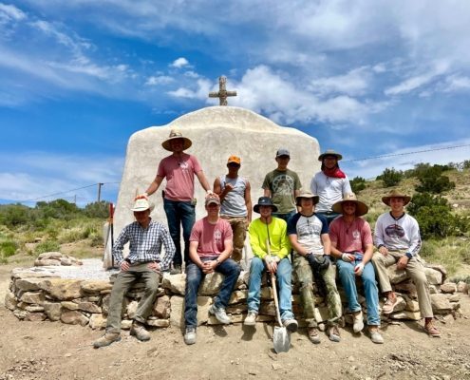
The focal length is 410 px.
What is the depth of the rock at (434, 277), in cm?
552.3
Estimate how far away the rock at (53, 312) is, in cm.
533.2
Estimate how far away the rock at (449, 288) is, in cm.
559.0
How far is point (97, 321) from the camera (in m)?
5.04
